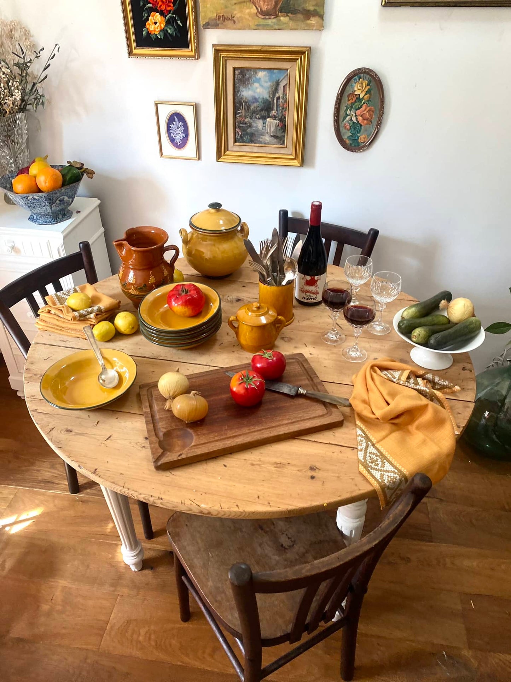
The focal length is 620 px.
<question>depth of the white pedestal cake stand at pixel (436, 355)
Tell me briefly.</question>
<answer>Estimated at 1.44m.</answer>
<question>What distance separates the red wine bottle at pixel (312, 262) from the camera? Answer in a sentence.</question>
<answer>I'd estimate 1.62m.</answer>
<question>From where this photo was taken, how far away is the terracotta pitcher at pixel (144, 261)? Answer in a sentence.</question>
<answer>Its depth is about 1.57m.</answer>
<question>How far into the scene is the butter knife at pixel (302, 392), counting from the camera? Tell me briefly.</question>
<answer>Around 1.35m.</answer>
<question>Give an estimate of the distance between the red wine bottle at pixel (312, 262) and the white pedestal cake stand at pixel (436, 355). Tell me briefly.</question>
<answer>Looks like 0.40m.</answer>
